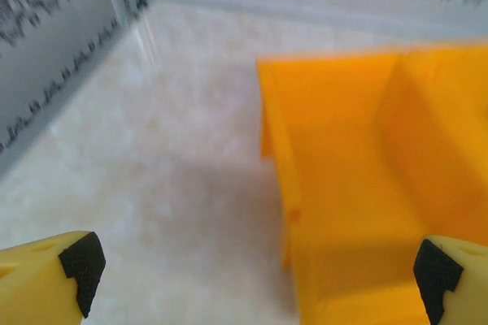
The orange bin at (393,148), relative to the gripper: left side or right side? right
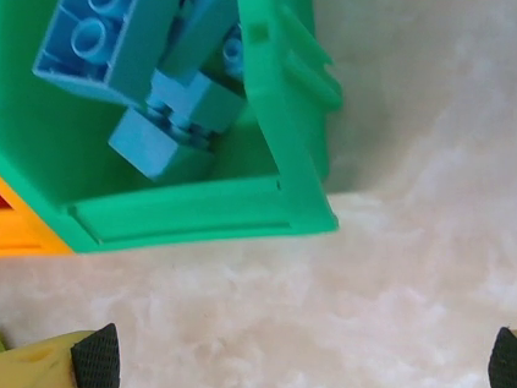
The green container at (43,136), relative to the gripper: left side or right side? left
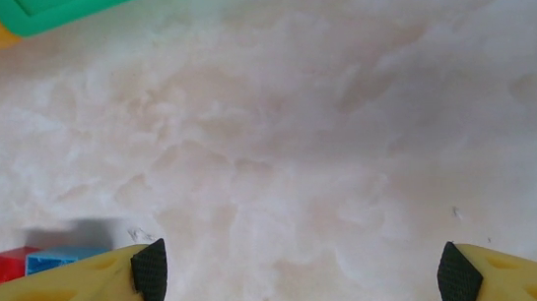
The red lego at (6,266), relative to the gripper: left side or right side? left
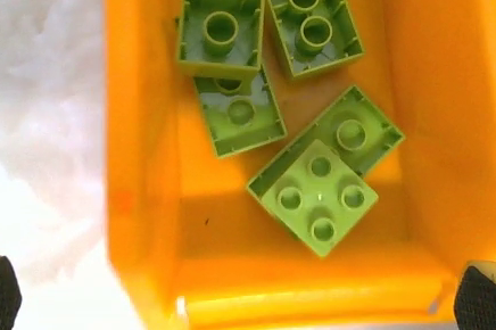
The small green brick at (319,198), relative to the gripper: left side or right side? right
